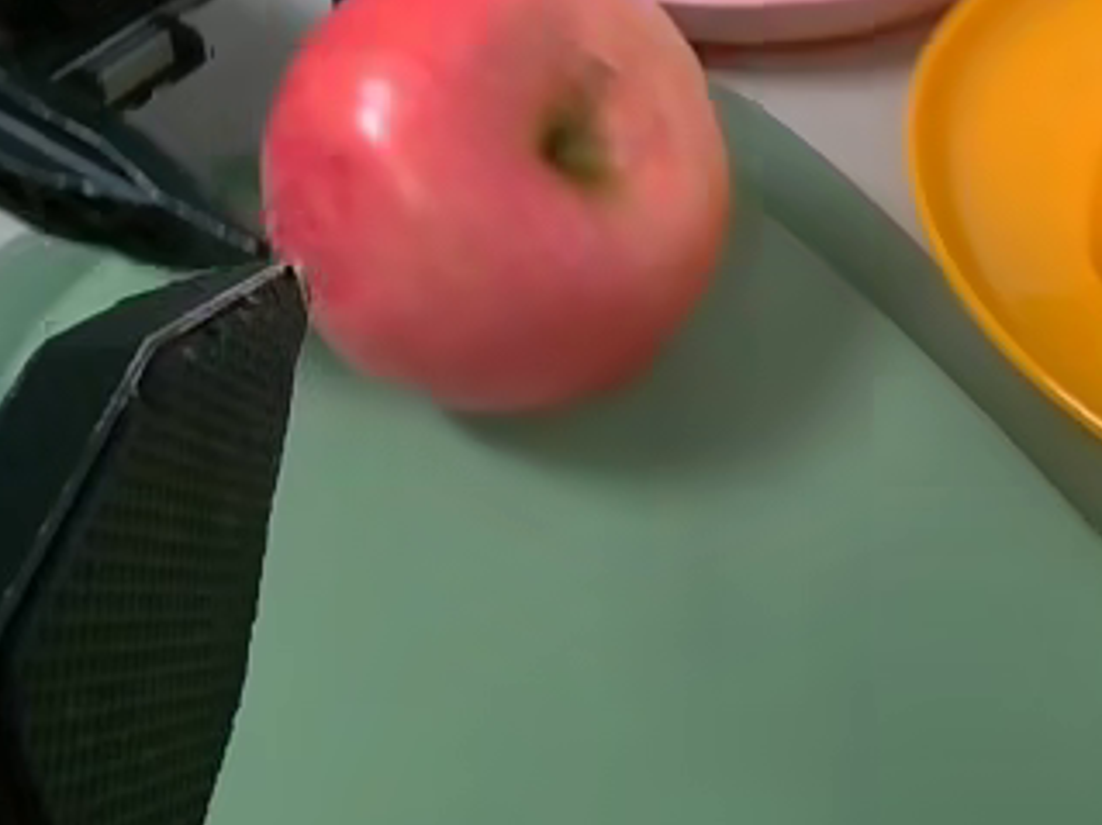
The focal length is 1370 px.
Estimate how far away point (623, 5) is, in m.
0.24
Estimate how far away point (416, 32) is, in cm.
21.6
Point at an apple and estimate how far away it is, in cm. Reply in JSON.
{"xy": [495, 160], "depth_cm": 21.3}
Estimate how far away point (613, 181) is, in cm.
22.6
